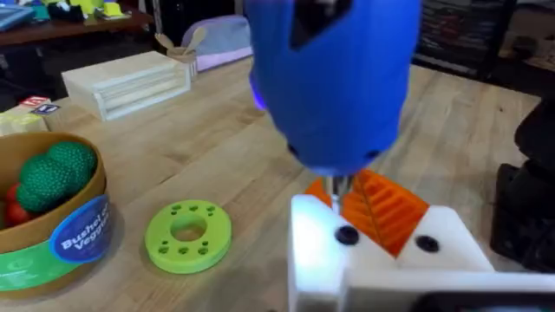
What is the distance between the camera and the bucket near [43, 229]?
9.3 inches
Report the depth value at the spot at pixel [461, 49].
66.5 inches
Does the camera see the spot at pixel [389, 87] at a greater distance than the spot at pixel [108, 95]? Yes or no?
no
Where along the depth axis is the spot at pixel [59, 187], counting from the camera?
10.6 inches
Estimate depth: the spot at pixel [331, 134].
3.3 inches
